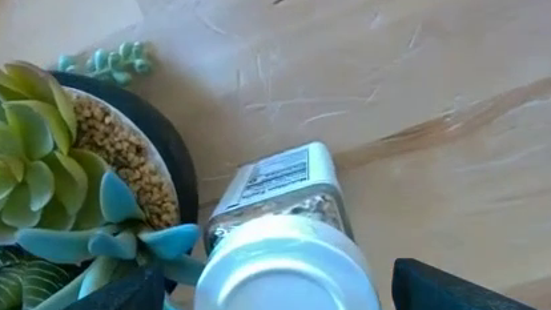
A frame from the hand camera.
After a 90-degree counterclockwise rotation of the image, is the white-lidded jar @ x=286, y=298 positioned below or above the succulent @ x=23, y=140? Above.
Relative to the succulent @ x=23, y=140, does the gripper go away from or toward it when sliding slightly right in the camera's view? Away from.
